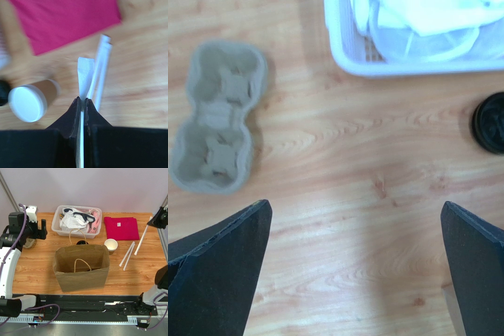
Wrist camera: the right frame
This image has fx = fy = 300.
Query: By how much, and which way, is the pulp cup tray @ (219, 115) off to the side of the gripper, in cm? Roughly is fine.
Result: Left by 19 cm.
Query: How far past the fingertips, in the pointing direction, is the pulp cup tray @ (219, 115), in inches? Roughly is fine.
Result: ~9 in.
